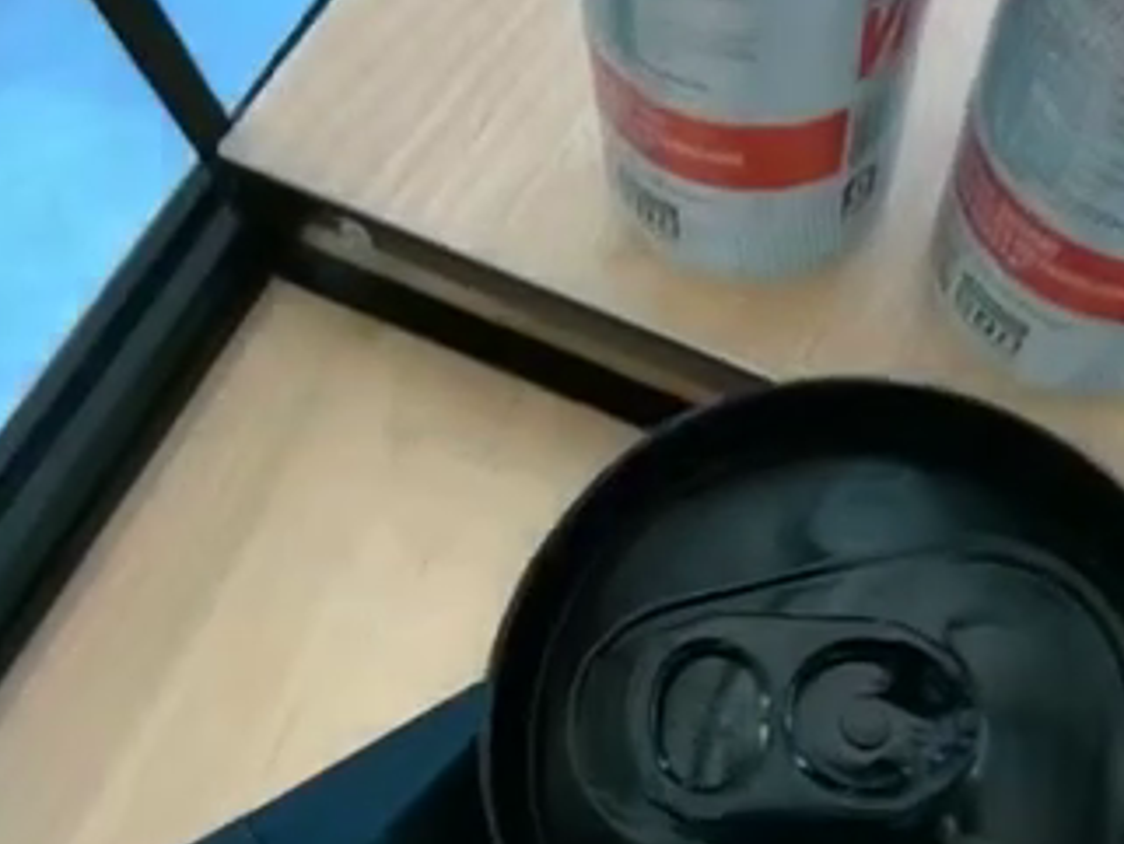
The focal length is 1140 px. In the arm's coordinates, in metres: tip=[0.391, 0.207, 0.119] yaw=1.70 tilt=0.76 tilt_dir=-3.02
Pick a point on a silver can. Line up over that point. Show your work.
Silver can: at (744, 61)
Going straight down, the gripper lands at: (835, 724)
Offset right in the picture ~ -0.008 m
Offset up in the picture ~ 0.102 m
Picture right, in the arm's axes = (cos(yaw), sin(yaw)) = (cos(1.70), sin(1.70)) = (-0.129, 0.992)
Picture up, in the arm's axes = (-sin(yaw), cos(yaw)) = (-0.992, -0.129)
Move = offset right * picture right + offset up * picture up = -0.008 * (-0.129, 0.992) + 0.102 * (-0.992, -0.129) = (-0.100, -0.021) m
New position = tip + move = (0.391, 0.207) + (-0.100, -0.021) = (0.291, 0.186) m
Length of the move = sqrt((-0.100)**2 + (-0.021)**2) = 0.102 m
Lined up to begin with (within 0.02 m)? 0.102 >= 0.02, so no
